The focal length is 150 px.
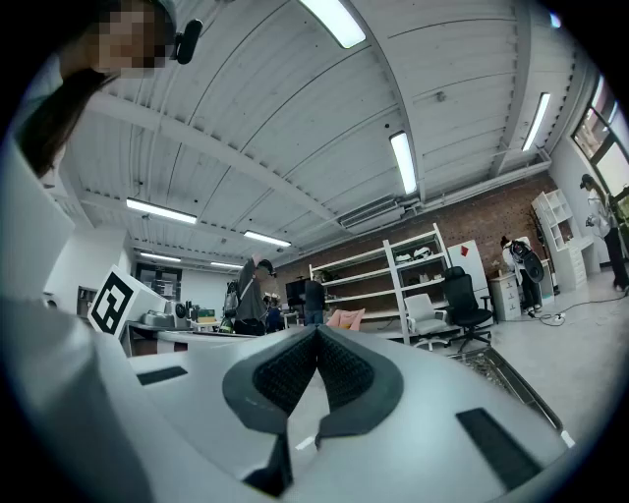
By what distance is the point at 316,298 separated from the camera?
2770 millimetres

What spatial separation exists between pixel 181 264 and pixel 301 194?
461.1cm

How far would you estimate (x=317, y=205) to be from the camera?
9.255 feet

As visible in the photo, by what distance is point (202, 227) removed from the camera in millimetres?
2840

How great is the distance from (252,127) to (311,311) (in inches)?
116.58

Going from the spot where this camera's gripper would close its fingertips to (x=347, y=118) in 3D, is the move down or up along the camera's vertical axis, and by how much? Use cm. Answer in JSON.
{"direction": "up", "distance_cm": 160.0}

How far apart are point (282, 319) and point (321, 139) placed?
441.3 centimetres

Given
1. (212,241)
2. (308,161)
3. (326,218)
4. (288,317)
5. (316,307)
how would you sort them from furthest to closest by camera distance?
(288,317), (212,241), (326,218), (316,307), (308,161)

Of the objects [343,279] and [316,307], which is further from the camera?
[343,279]

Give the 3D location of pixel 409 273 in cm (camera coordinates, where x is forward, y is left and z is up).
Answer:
(292.7, -198.2, -48.0)

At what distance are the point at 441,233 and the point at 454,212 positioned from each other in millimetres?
579

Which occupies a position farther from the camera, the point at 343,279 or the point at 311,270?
the point at 311,270

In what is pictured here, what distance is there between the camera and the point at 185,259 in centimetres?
385.4

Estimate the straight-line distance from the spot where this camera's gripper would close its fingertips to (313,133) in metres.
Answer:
2.066

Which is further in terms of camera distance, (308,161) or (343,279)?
(343,279)

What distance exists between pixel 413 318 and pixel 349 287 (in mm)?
1955

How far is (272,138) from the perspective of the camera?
1519 millimetres

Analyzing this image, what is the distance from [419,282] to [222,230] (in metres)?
4.378

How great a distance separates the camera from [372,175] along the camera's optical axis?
2292 mm

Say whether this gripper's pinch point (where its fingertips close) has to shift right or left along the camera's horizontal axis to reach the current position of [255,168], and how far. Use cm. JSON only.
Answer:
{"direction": "left", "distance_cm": 85.2}

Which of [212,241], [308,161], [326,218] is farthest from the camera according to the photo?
[212,241]

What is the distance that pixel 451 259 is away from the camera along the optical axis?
6.696ft

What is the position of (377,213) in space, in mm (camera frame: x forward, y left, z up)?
(2951, -1255, 795)

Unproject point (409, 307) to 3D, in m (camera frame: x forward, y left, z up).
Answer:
(2.173, -1.519, -0.925)

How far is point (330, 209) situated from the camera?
316.4 centimetres

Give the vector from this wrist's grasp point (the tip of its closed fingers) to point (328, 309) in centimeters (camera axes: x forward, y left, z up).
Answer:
(350.1, -27.7, -142.3)

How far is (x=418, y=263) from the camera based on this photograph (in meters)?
2.490
